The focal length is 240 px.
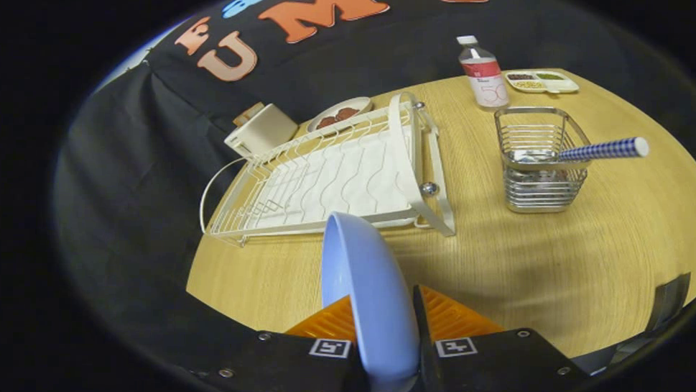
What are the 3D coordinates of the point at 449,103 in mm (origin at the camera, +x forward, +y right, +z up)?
(399, 186, 250)

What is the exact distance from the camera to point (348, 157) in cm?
40.6

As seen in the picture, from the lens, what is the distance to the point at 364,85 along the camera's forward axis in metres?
0.65

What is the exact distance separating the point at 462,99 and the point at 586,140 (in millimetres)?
362

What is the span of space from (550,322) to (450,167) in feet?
0.85

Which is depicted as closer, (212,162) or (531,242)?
(531,242)

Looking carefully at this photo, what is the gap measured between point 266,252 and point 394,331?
1.105 feet

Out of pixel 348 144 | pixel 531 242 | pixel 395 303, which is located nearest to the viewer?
pixel 395 303

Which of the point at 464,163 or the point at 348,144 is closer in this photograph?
the point at 464,163

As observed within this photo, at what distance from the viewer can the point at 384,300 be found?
3.32 inches

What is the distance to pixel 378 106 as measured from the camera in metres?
0.55

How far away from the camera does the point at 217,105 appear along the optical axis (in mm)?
822

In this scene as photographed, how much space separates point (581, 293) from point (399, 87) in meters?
0.76

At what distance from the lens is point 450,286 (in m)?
0.18

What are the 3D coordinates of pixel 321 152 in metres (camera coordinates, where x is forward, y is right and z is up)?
(0.471, -0.056, 0.117)

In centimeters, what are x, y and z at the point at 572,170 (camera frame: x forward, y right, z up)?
(11.2, 15.5, 3.1)

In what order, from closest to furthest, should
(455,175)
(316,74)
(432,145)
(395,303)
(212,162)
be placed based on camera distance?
(395,303) < (455,175) < (432,145) < (316,74) < (212,162)

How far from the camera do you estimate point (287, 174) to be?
0.49 metres

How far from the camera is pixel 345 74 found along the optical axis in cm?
61.9

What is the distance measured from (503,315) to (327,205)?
0.29 meters

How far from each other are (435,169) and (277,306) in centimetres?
32.4

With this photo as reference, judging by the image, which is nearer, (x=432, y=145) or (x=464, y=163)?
(x=464, y=163)

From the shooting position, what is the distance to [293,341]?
6.5 cm
